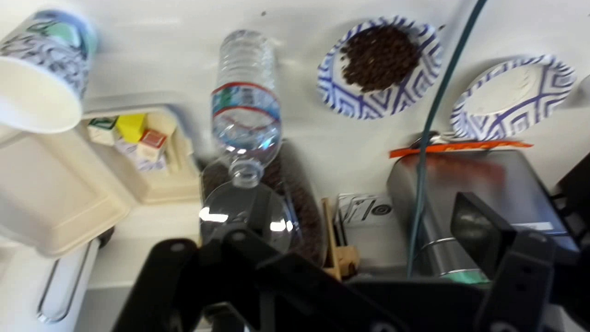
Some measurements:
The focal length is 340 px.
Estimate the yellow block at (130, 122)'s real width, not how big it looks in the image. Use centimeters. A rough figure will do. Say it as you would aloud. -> Three centimetres.
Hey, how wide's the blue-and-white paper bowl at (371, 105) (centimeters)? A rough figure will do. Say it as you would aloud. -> Fifteen centimetres.
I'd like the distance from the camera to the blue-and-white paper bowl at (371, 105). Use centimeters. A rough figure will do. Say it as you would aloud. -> Forty-six centimetres.
